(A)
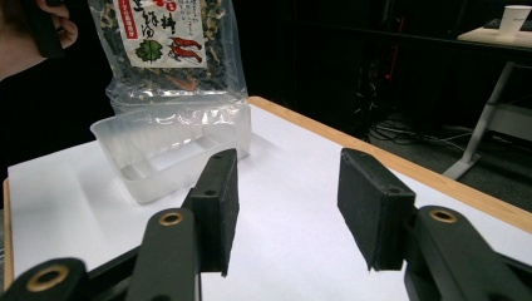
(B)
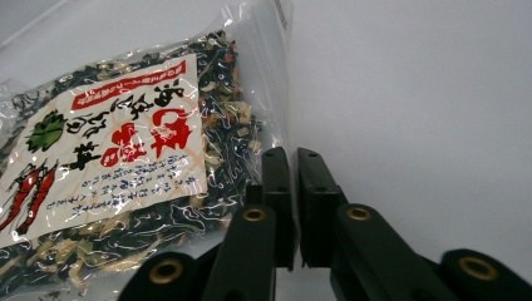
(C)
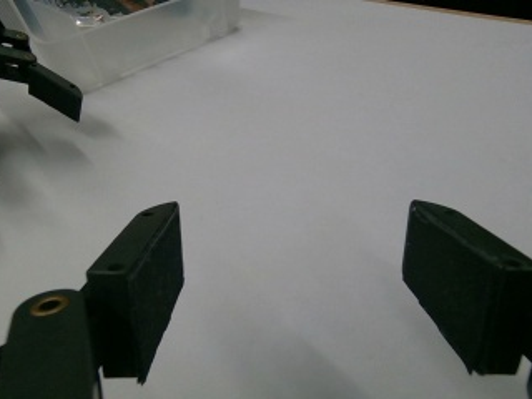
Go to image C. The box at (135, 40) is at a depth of 0.336 m.
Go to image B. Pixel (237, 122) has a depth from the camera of 0.129 m.
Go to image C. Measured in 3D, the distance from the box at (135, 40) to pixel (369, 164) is 0.254 m.
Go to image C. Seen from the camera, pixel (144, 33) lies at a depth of 0.338 m.
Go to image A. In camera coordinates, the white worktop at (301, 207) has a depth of 0.389 m.
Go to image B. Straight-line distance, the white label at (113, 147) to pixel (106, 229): 0.044 m.
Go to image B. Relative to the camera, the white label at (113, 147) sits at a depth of 0.143 m.
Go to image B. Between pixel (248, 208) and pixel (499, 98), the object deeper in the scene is pixel (499, 98).
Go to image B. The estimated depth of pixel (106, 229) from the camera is 0.120 m.
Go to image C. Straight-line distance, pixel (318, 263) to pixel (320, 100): 0.154 m.
